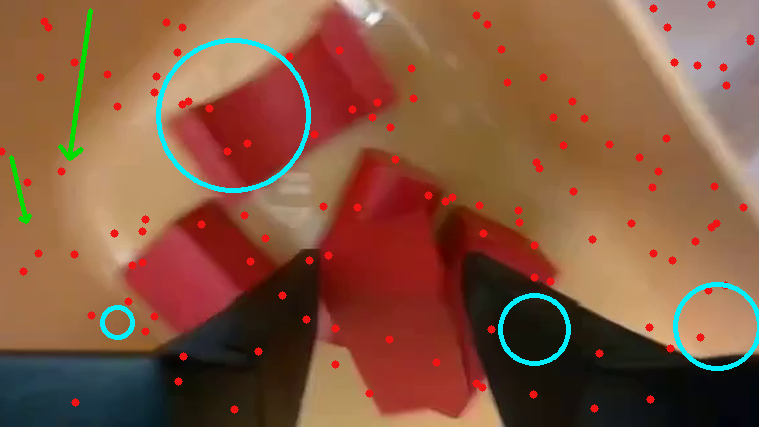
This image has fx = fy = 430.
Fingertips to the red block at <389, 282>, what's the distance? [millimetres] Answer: approx 6 millimeters
